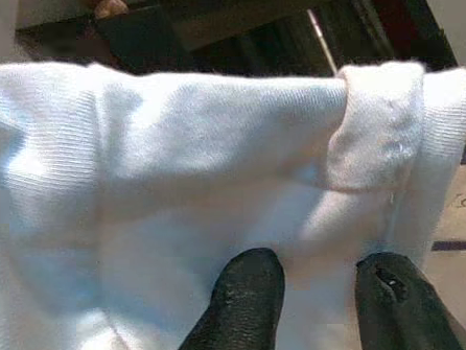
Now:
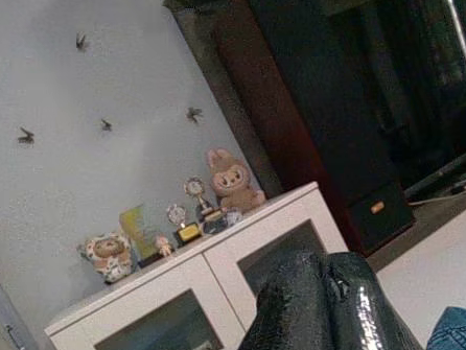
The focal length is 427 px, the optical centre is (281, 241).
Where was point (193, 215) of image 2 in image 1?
hidden
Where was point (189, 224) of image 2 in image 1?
hidden
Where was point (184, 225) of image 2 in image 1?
hidden
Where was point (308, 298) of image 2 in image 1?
on the gripper
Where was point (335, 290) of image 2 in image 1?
on the gripper
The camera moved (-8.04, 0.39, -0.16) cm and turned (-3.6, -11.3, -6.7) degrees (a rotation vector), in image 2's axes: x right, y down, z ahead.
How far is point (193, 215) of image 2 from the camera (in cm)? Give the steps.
Match in image 1: hidden, so can't triangulate
Depth by eye ≈ 134.5 cm
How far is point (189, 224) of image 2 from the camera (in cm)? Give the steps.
Match in image 1: hidden, so can't triangulate
Depth by eye ≈ 131.2 cm
